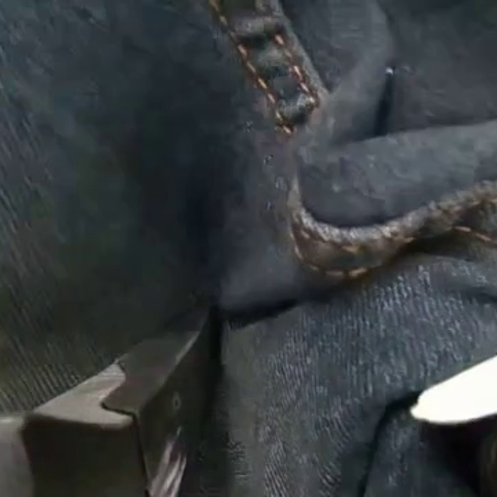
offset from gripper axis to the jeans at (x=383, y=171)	Right by 1 centimetre, then up by 4 centimetres
